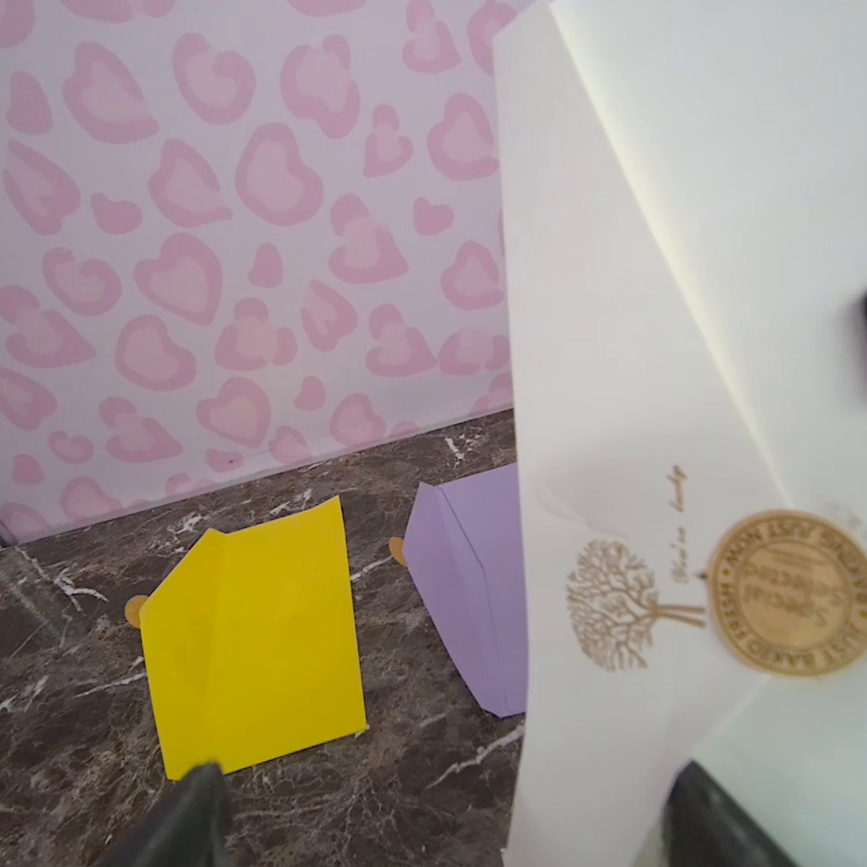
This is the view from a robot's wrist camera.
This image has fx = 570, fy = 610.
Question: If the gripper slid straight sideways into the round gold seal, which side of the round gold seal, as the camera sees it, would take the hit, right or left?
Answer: Left.

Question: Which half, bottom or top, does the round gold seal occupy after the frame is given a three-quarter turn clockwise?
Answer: Top.

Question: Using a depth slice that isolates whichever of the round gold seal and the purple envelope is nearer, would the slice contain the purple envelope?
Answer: No.

